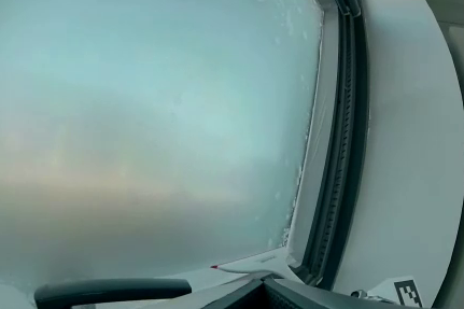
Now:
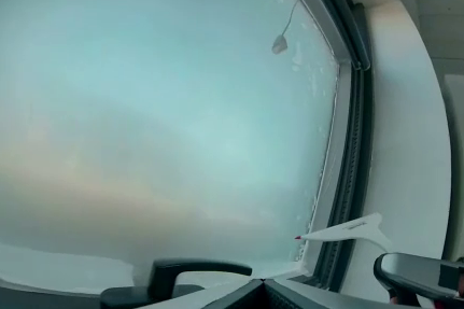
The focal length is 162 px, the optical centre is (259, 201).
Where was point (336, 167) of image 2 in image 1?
[325, 127]
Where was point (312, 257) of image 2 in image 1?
[300, 243]
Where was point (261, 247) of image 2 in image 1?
[223, 241]
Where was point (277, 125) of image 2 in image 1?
[231, 63]
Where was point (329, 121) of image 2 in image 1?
[314, 71]
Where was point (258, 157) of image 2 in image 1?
[200, 109]
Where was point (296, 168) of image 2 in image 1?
[269, 127]
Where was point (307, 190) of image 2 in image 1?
[288, 157]
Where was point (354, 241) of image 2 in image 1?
[351, 220]
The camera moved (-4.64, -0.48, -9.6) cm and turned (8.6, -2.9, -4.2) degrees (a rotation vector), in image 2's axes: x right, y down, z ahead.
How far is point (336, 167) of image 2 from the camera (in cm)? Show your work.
Same point in image 1: (325, 127)
Lens distortion: too large to triangulate
Depth by eye ≈ 43.2 cm
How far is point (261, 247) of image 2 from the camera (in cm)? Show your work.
Same point in image 1: (223, 241)
Lens distortion: small
With the camera's turn undone = (223, 241) rotated by (-8.6, 2.9, 4.2) degrees = (226, 265)
Shift in x = 226 - 261 = -35 px
Pixels from centre = 226 - 259 = -33 px
Depth = (focal length · move right - pixels from centre · move ahead) / shift = (162 · (-4.64) - (-33) · (-9.6)) / (-35) = (-751.68 - 316.8) / (-35) = -1068.48 / (-35) = 30.5 cm
